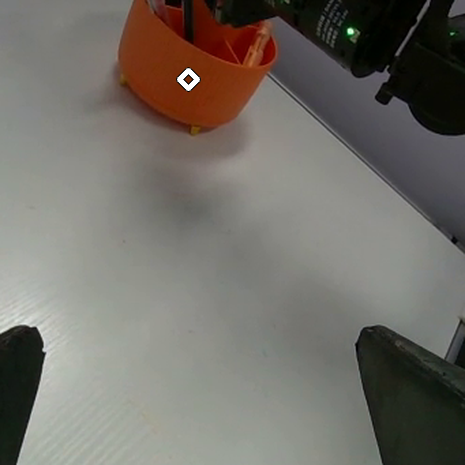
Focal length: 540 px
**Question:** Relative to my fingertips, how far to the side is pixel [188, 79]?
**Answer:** Around 2.1 cm to the left.

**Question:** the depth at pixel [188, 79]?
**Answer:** Looks like 49.6 cm.

